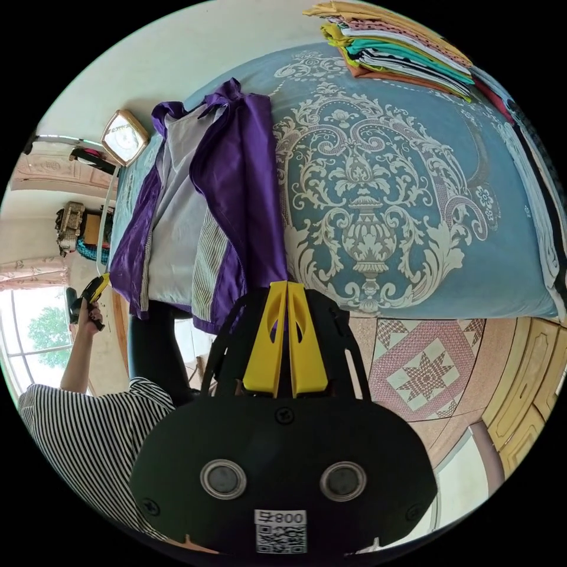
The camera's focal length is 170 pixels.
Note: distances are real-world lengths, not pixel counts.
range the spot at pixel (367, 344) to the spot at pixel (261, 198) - 65.3 cm.
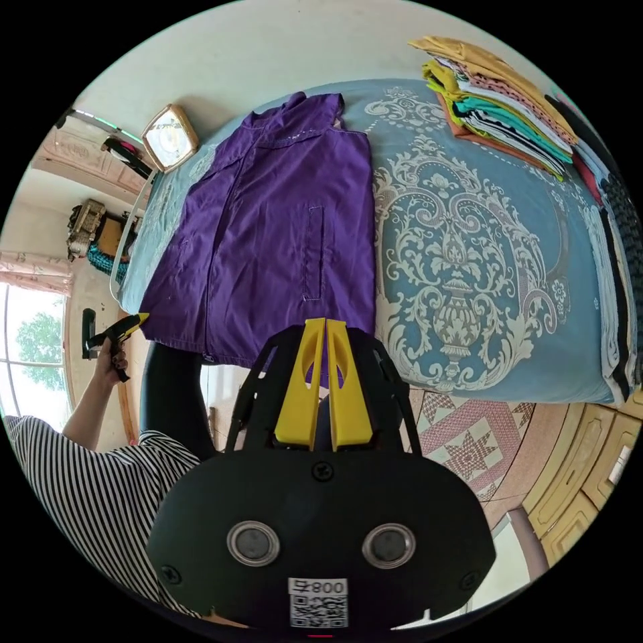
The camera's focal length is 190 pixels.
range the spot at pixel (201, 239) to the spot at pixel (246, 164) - 21.7 cm.
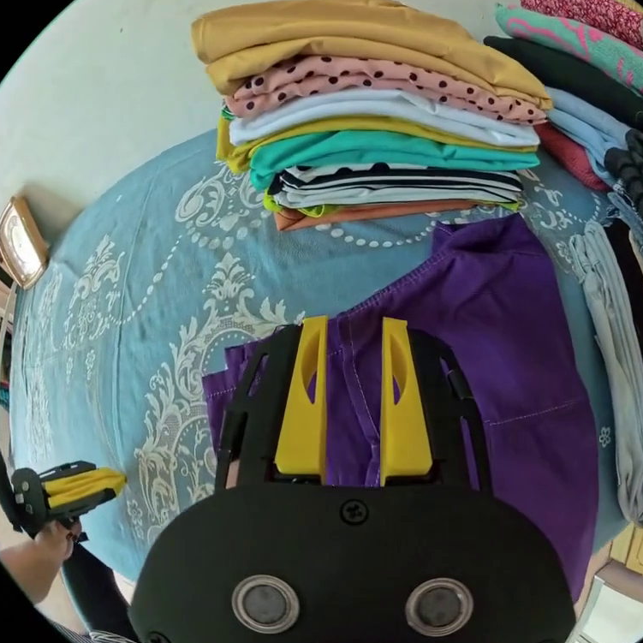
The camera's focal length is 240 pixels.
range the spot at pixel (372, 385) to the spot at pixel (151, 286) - 30.6 cm.
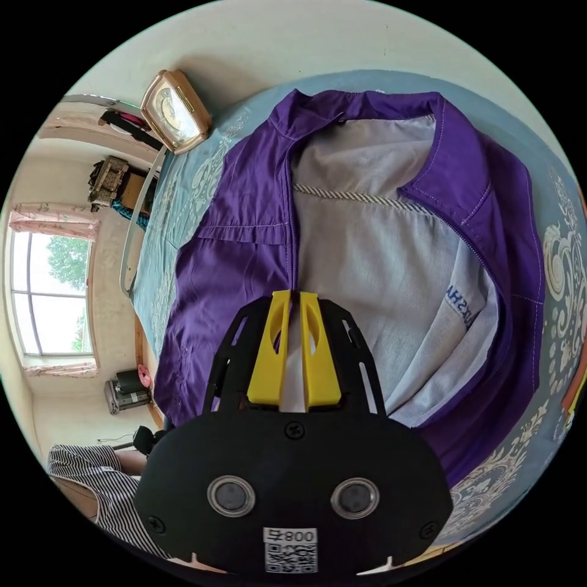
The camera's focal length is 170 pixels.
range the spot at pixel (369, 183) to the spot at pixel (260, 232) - 13.4 cm.
